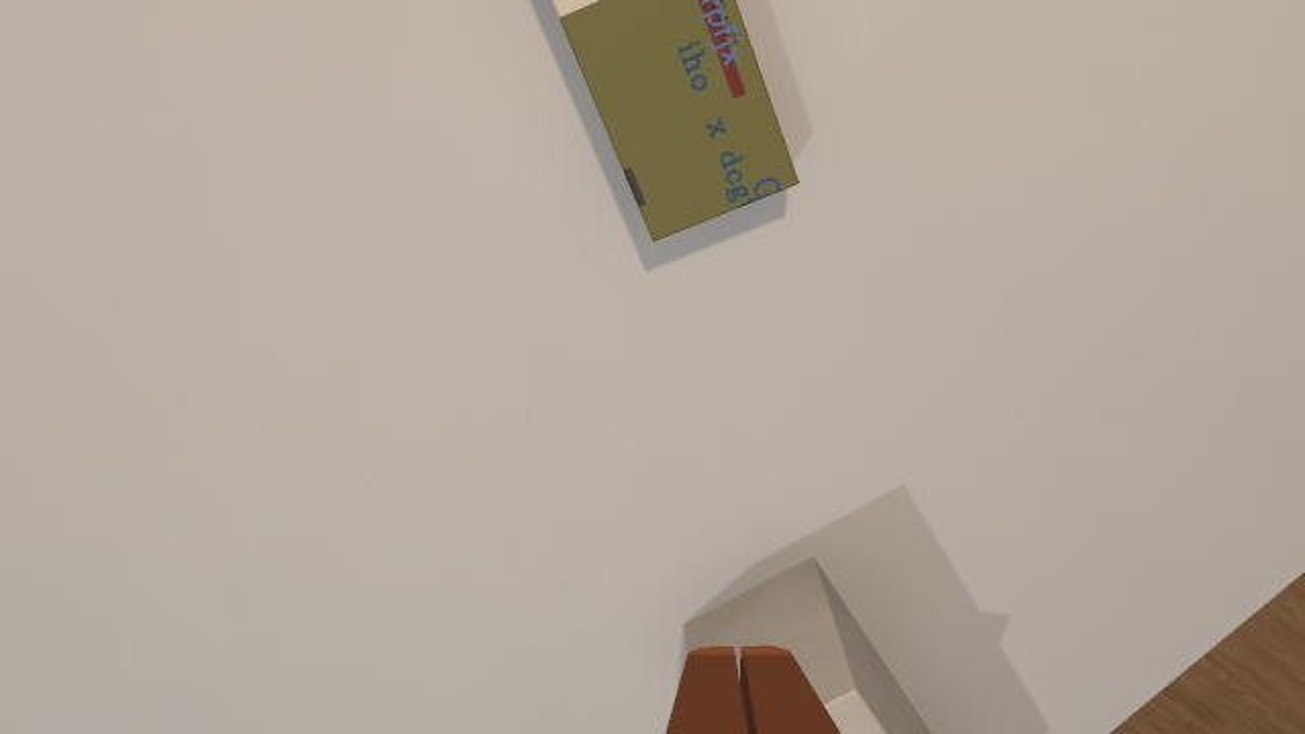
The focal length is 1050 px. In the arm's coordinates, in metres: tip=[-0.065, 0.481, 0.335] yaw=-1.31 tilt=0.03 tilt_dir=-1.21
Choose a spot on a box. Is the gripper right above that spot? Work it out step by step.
Box: pixel (680, 105)
Going straight down, the gripper lands at: (642, 134)
Offset right in the picture ≈ 0.013 m
Offset up in the picture ≈ 0.010 m
Picture right, in the arm's axes = (cos(yaw), sin(yaw)) = (cos(-1.31), sin(-1.31)) = (0.258, -0.966)
Picture up, in the arm's axes = (-sin(yaw), cos(yaw)) = (0.966, 0.258)
Move = offset right * picture right + offset up * picture up = 0.013 * (0.258, -0.966) + 0.010 * (0.966, 0.258) = (0.013, -0.010) m
New position = tip + move = (-0.065, 0.481) + (0.013, -0.010) = (-0.052, 0.471) m
Distance to move = sqrt(0.013^2 + (-0.010)^2) = 0.016 m
Lined up (within 0.02 m)? 0.016 < 0.02, so yes
